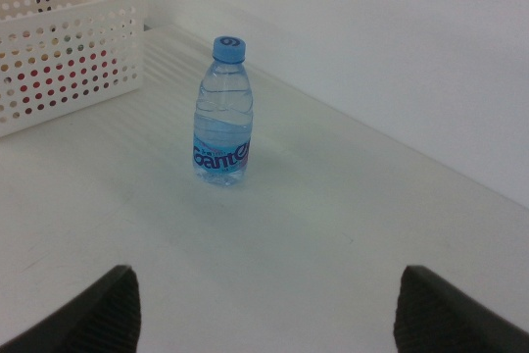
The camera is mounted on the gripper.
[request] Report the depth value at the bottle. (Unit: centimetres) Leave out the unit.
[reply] 45
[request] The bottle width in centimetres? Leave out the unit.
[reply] 6
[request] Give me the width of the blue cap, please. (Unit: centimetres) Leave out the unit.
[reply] 3
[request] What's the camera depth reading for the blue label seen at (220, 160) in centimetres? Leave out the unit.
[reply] 49
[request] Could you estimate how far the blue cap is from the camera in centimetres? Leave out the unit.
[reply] 42
